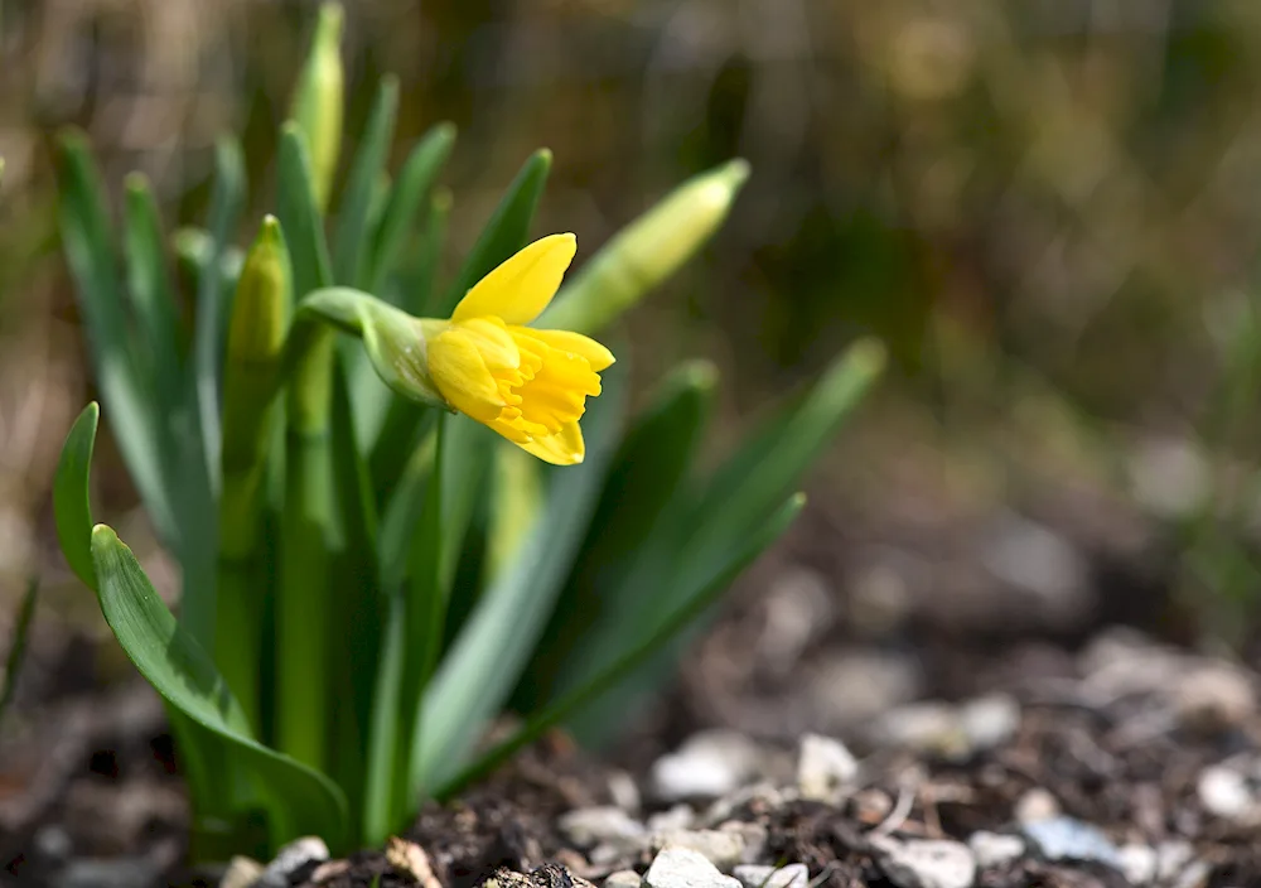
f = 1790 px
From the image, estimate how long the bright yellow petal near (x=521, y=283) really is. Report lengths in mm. 27
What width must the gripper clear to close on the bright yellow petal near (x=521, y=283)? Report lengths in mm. 11
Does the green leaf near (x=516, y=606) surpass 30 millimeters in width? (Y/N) N.
